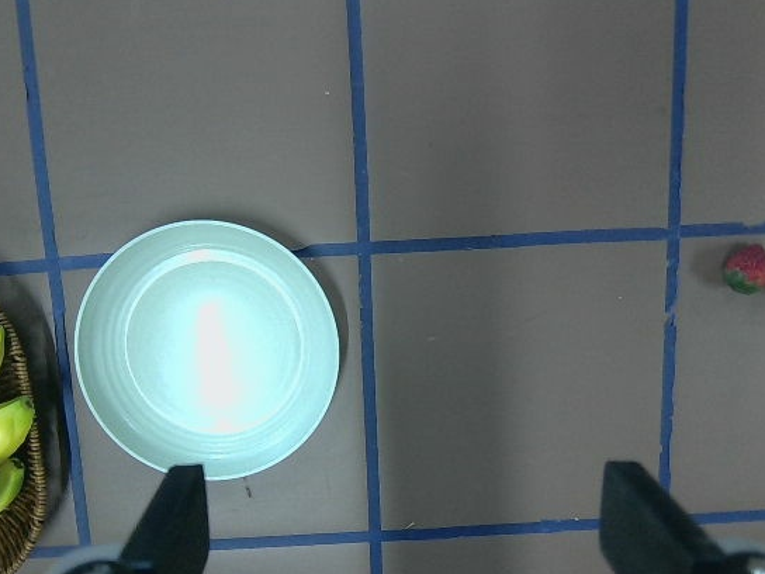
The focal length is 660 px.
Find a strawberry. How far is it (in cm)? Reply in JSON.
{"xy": [748, 270], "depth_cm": 48.4}
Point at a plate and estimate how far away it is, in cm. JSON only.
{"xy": [208, 334], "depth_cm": 50.7}
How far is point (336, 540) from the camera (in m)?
0.542
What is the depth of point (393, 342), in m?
0.515
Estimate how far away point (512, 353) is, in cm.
51.8
